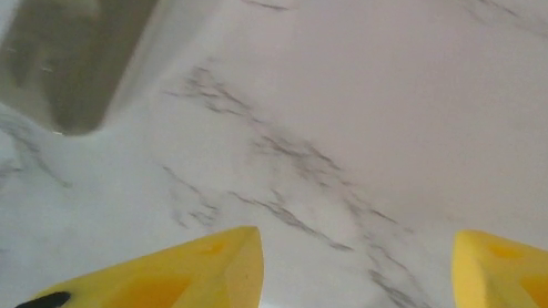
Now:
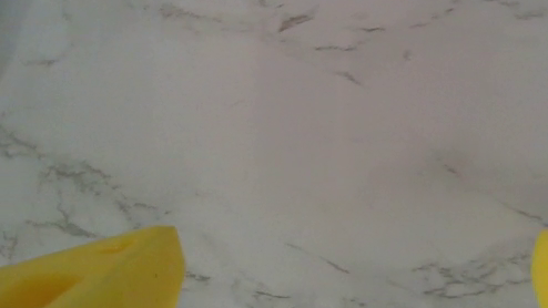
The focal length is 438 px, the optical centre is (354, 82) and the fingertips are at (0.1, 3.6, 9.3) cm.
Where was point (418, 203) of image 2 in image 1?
out of view
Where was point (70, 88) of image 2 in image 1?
[302, 47]
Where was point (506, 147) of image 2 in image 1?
out of view
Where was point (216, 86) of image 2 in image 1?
[497, 96]
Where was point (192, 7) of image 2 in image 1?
out of view
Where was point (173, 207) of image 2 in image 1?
[417, 226]
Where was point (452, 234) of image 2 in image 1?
out of view
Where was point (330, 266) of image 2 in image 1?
out of view
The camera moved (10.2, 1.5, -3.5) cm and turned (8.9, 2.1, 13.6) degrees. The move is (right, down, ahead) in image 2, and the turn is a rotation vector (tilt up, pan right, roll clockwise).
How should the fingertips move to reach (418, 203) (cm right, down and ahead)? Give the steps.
Same point in image 1: out of view, so can't triangulate
Estimated depth ≈ 15.8 cm
Right of the camera = (x - centre x) × depth / focal length = (418 - 354) × 15.8 / 438 = 2.3 cm
Down from the camera = (y - centre y) × depth / focal length = (203 - 82) × 15.8 / 438 = 4.4 cm
From the fingertips = (right, down, depth) - fingertips = (2.3, 4.4, 15.8) - (0.1, 3.6, 9.3) = (2.2, 0.8, 6.5) cm
Between the fingers? no
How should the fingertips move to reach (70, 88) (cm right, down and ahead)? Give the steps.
Same point in image 1: (302, 47)
Lens distortion: small
Without the rotation = (302, 47) rotated by (-8.9, -2.1, -13.6) degrees = (287, 130)
Shift in x = 287 - 70 = 217 px
Pixels from centre = 287 - 354 = -67 px
Depth = (focal length × move right - pixels from centre × move ahead) / shift = (438 × 10.2 - (-67) × (-3.5)) / 217 = (4467.6 - 234.5) / 217 = 4233.1 / 217 = 19.5 cm
Right of the camera ≈ -12.8 cm
Down from the camera ≈ 0.3 cm
From the fingertips = (right, down, depth) - fingertips = (-12.8, 0.3, 19.5) - (0.1, 3.6, 9.3) = (-12.9, -3.3, 10.2) cm
Between the fingers? no
